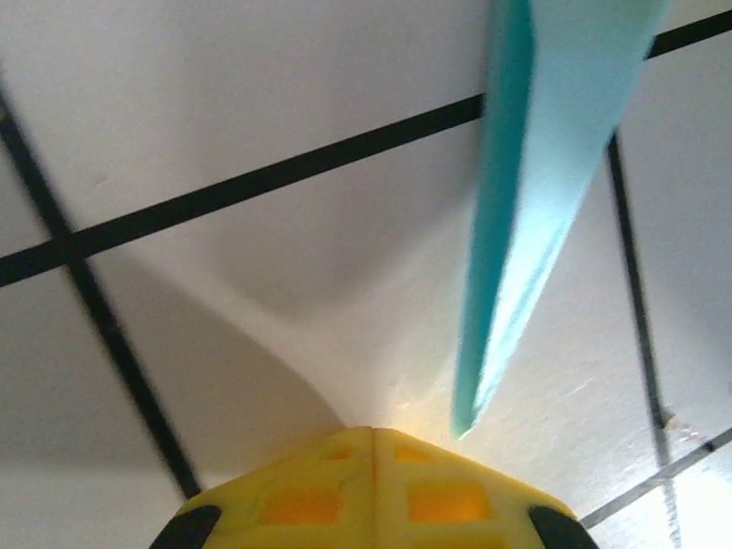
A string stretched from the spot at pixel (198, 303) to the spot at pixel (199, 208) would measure 16 mm.
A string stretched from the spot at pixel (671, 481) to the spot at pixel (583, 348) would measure 51 mm.
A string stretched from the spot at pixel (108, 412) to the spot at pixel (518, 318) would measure 77 mm.
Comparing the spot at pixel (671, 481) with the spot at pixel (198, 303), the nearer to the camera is the spot at pixel (198, 303).
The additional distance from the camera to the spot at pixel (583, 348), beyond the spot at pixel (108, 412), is 29 mm.
